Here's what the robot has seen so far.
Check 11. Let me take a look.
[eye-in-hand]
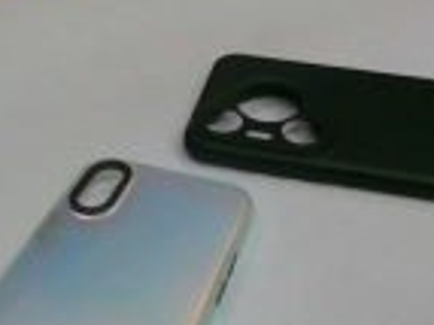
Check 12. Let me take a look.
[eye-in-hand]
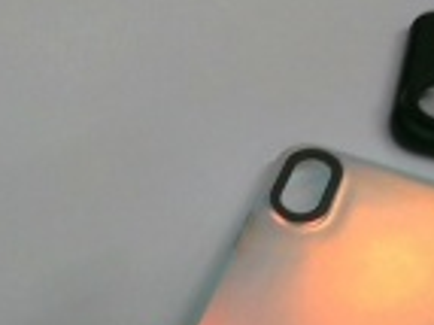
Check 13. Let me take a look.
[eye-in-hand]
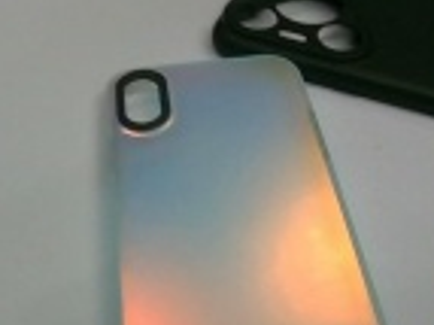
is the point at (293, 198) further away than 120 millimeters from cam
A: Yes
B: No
A
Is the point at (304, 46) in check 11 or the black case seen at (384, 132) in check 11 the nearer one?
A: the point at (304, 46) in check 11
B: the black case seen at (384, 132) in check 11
B
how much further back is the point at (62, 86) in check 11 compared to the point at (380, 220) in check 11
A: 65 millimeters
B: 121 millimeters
A
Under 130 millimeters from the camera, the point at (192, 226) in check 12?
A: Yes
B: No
B
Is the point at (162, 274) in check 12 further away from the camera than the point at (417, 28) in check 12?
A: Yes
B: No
B
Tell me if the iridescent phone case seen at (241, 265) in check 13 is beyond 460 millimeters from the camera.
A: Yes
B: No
B
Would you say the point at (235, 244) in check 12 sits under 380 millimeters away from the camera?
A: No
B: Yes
B
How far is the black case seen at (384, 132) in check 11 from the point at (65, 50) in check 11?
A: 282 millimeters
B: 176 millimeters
B
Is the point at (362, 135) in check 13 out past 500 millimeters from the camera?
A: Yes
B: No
B
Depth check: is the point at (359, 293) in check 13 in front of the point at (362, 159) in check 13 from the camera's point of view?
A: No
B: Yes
B
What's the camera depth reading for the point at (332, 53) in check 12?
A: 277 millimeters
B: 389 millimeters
A
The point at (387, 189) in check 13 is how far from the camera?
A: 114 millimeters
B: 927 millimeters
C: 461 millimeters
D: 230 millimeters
D
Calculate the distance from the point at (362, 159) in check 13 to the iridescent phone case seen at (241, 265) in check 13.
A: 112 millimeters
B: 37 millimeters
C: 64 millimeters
C
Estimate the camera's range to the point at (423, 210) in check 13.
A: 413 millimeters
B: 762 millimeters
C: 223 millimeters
C
